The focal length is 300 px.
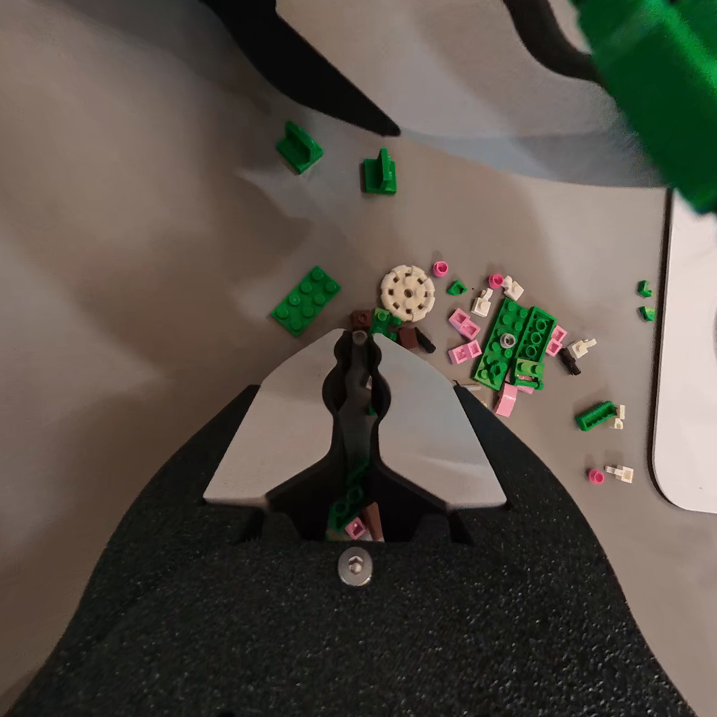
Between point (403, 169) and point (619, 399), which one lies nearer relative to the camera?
point (403, 169)

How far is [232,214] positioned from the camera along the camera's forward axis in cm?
13.8

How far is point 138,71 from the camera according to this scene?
133 mm

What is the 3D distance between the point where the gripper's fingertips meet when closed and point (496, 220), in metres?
0.105

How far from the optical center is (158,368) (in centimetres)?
12.8

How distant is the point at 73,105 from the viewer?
127 millimetres

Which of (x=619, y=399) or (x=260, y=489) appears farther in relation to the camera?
(x=619, y=399)

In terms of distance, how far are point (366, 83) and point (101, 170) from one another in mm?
128

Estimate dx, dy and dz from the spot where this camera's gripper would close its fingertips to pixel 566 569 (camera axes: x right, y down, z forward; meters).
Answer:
(0.036, 0.047, -0.090)

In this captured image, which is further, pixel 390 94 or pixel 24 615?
pixel 24 615

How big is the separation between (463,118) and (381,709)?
9.4 centimetres

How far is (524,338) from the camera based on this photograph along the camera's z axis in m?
0.161

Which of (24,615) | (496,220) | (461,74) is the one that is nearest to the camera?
(461,74)

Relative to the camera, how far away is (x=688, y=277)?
190 mm

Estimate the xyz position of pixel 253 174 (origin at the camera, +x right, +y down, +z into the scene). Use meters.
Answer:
(-0.049, -0.086, 0.141)

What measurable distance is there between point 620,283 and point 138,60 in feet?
0.905

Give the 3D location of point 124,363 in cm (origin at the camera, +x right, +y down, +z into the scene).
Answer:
(-9.8, 0.2, 12.6)

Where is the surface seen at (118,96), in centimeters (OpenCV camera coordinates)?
(-10.4, -11.3, 13.1)

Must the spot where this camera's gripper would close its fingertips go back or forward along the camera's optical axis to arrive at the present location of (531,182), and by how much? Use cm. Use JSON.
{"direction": "forward", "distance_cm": 3.1}

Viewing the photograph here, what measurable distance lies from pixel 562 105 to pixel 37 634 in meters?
0.222

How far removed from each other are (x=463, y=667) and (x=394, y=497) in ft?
0.106

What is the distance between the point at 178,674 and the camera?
3.9 cm

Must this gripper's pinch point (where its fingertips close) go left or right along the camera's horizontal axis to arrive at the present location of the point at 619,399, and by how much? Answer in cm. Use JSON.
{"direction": "right", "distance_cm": 15.4}

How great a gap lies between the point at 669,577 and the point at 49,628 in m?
0.309

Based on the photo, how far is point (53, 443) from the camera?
0.389 ft

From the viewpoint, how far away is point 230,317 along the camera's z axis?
136mm

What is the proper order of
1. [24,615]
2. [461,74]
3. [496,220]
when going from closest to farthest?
[461,74] < [24,615] < [496,220]
